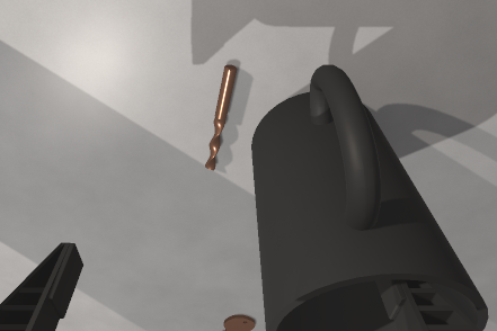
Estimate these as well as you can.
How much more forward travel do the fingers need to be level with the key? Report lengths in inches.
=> 3.4
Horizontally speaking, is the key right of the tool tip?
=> yes
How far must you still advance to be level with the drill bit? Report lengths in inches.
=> 3.3
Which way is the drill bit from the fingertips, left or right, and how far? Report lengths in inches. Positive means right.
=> -0.1
